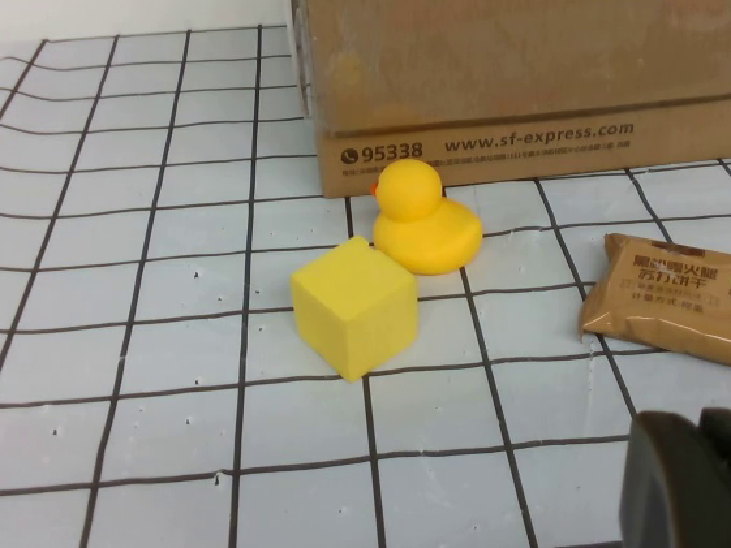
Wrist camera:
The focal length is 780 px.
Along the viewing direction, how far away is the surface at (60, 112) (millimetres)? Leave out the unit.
476
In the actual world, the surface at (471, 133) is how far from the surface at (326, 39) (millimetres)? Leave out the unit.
86
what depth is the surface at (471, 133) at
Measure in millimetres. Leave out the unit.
377
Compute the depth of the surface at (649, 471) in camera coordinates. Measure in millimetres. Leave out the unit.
100
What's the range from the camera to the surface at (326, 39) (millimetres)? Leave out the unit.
334
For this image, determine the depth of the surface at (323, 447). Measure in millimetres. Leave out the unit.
286
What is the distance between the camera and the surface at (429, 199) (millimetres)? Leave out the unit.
344
